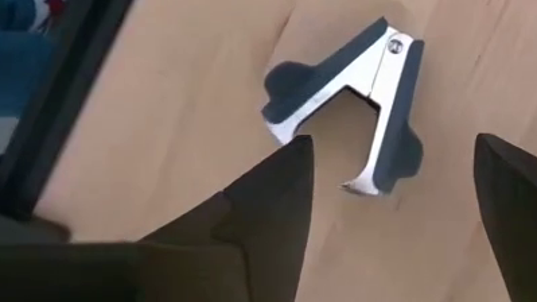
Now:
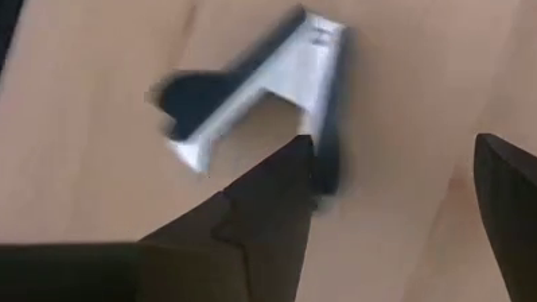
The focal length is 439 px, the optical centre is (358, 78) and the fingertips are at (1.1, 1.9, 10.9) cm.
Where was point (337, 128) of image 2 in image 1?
[407, 127]
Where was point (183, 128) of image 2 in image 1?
[278, 113]
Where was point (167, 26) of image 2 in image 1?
[259, 26]
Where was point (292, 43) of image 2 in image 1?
[374, 50]
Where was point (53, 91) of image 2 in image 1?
[149, 78]
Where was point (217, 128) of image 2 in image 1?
[305, 116]
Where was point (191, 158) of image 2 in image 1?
[282, 139]
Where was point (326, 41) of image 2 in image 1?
[402, 51]
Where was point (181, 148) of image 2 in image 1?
[274, 130]
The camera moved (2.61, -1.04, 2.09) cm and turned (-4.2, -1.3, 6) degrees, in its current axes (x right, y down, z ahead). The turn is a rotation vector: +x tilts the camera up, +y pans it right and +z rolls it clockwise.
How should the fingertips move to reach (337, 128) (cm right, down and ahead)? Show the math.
Match in image 1: (407, 127)
Lens distortion: small
Corrected for the turn = (407, 127) rotated by (4.2, 1.3, -6) degrees = (420, 89)
Shift in x = 420 - 337 = 83 px
Pixels from centre = 420 - 358 = 62 px
Depth = (focal length * move right - pixels from centre * move ahead) / shift = (439 * 2.61 - 62 * 2.09) / 83 = (1145.79 - 129.58) / 83 = 1016.21 / 83 = 12.2 cm
Right of the camera = (x - centre x) * depth / focal length = (337 - 358) * 12.2 / 439 = -0.6 cm
Down from the camera = (y - centre y) * depth / focal length = (128 - 78) * 12.2 / 439 = 1.4 cm
From the fingertips = (right, down, depth) - fingertips = (-0.6, 1.4, 12.2) - (1.1, 1.9, 10.9) = (-1.7, -0.5, 1.3) cm
Would the fingertips close on that exact spot? maybe
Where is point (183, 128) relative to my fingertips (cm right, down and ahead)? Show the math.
Match in image 1: (278, 113)
Lens distortion: small
Corrected for the turn = (278, 113) rotated by (4.2, 1.3, -6) degrees = (291, 88)
Shift in x = 291 - 183 = 108 px
Pixels from centre = 291 - 358 = -67 px
Depth = (focal length * move right - pixels from centre * move ahead) / shift = (439 * 2.61 - (-67) * 2.09) / 108 = (1145.79 - (-140.03)) / 108 = 1285.82 / 108 = 11.9 cm
Right of the camera = (x - centre x) * depth / focal length = (183 - 358) * 11.9 / 439 = -4.7 cm
Down from the camera = (y - centre y) * depth / focal length = (128 - 78) * 11.9 / 439 = 1.4 cm
From the fingertips = (right, down, depth) - fingertips = (-4.7, 1.4, 11.9) - (1.1, 1.9, 10.9) = (-5.8, -0.5, 1.0) cm
Would the fingertips close on that exact spot? no
